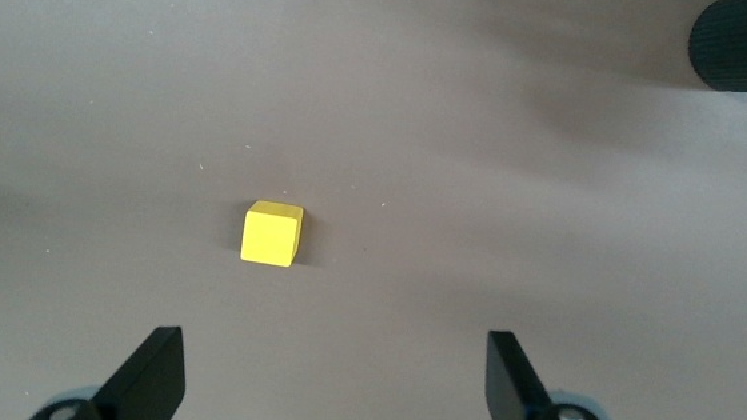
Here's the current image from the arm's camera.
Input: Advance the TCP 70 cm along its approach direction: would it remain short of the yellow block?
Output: no
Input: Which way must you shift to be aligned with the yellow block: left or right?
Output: left
